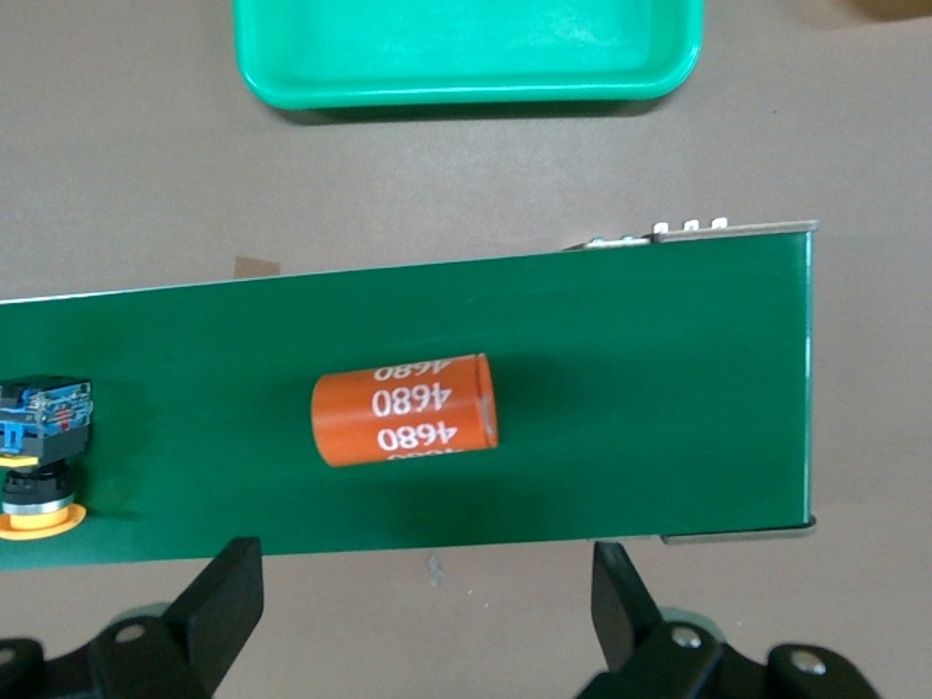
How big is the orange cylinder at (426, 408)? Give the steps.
Actual size ≈ 8.2 cm
Edges: (312, 422), (494, 400)
Size in pixels = sqrt((494 - 312)^2 + (422 - 400)^2) = 183 px
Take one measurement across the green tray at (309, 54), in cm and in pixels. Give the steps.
Actual size ≈ 25.1 cm
Edges: (238, 54), (698, 54)
Size in pixels = 698 - 238 = 460 px
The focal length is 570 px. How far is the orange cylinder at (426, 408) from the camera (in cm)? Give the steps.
Distance from the camera = focal length * actual size / size in pixels = 570 * 8.2 / 183 = 25.5 cm
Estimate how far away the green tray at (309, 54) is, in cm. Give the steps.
Distance from the camera = focal length * actual size / size in pixels = 570 * 25.1 / 460 = 31.1 cm
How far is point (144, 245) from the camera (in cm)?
35.4
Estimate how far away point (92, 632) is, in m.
0.397
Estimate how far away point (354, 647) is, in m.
0.388
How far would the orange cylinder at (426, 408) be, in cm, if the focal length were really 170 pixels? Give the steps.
Distance from the camera = focal length * actual size / size in pixels = 170 * 8.2 / 183 = 7.6 cm
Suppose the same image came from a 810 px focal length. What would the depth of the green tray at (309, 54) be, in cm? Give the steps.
Distance from the camera = focal length * actual size / size in pixels = 810 * 25.1 / 460 = 44.2 cm
